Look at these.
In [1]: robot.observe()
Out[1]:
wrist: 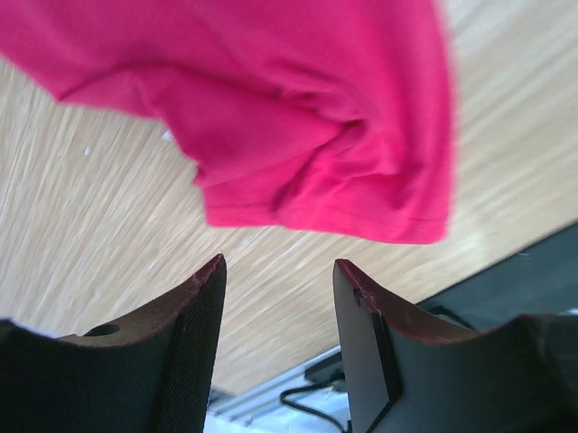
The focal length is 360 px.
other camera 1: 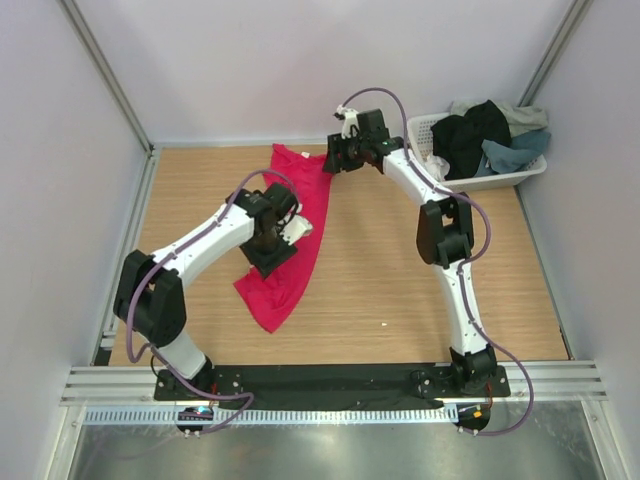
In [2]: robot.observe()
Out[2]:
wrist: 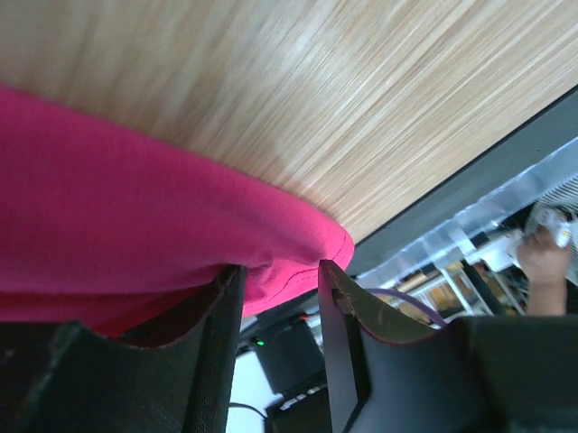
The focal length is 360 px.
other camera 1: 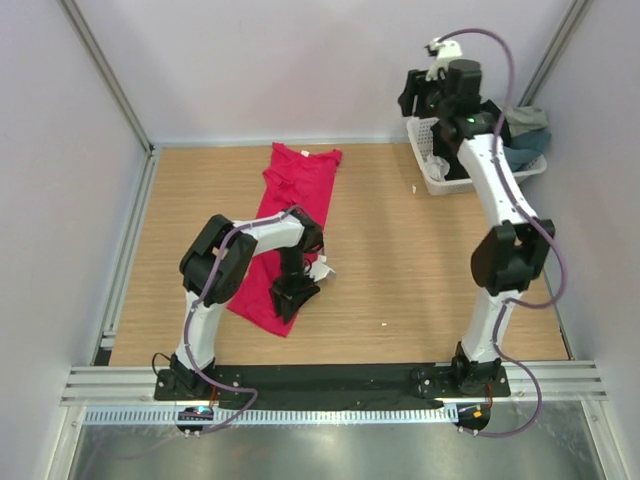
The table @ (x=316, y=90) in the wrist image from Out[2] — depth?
roughly 7.6 cm
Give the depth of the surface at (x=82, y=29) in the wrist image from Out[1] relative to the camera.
roughly 17.7 cm
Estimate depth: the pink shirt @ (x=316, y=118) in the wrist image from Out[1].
roughly 19.0 cm
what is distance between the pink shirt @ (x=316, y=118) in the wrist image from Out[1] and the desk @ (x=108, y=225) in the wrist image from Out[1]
roughly 19.0 cm
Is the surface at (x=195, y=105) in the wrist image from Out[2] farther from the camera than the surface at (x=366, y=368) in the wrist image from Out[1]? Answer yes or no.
no
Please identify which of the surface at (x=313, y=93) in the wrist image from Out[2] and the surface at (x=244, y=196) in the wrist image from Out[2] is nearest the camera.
the surface at (x=313, y=93) in the wrist image from Out[2]
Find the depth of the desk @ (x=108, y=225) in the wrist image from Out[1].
roughly 27.8 cm
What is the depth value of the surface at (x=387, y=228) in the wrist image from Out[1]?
roughly 24.3 cm
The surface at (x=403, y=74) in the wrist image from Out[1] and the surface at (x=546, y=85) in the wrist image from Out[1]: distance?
roughly 8.1 cm
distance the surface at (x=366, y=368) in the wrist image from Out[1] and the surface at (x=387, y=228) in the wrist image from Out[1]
roughly 16.2 cm
